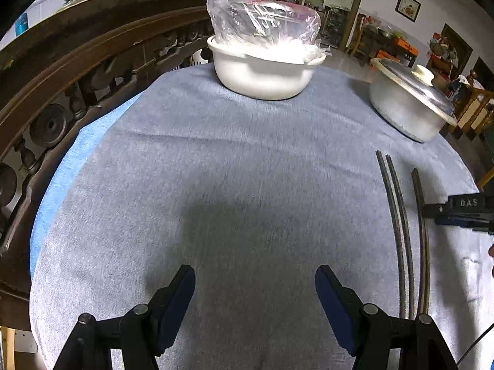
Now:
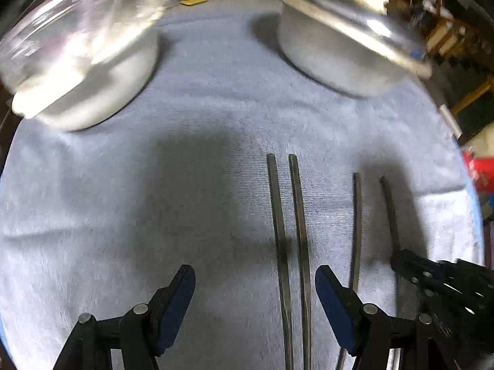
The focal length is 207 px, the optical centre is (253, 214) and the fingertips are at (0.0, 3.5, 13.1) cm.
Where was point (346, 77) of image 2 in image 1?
[409, 123]
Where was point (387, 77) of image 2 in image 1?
[431, 125]
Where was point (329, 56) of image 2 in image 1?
[402, 110]
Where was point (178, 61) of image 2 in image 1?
[314, 90]
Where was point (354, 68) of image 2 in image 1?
[414, 119]
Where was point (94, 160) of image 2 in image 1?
[267, 116]
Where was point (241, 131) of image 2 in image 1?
[360, 136]
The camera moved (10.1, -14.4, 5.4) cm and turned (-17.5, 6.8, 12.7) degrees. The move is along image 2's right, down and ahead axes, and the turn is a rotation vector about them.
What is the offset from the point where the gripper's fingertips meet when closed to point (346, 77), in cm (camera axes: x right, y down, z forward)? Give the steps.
Match in image 1: (409, 123)
Lens distortion: too large to triangulate
Estimated depth ≈ 16.9 cm
Right of the camera ≈ 10.0 cm
Down from the camera ≈ -14.8 cm
From the fingertips = (right, down, depth) − fingertips = (10.0, -14.8, 16.9) − (0.0, 3.5, 13.1) = (10.0, -18.3, 3.8) cm
Would the fingertips close on that exact spot? no
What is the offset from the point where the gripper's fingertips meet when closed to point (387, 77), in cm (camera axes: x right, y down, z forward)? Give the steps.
Match in image 1: (431, 125)
Lens distortion: too large to triangulate
Estimated depth ≈ 15.4 cm
Right of the camera ≈ 14.9 cm
Down from the camera ≈ -15.2 cm
From the fingertips = (right, down, depth) − fingertips = (14.9, -15.2, 15.4) − (0.0, 3.5, 13.1) = (14.9, -18.7, 2.3) cm
Would the fingertips close on that exact spot? no
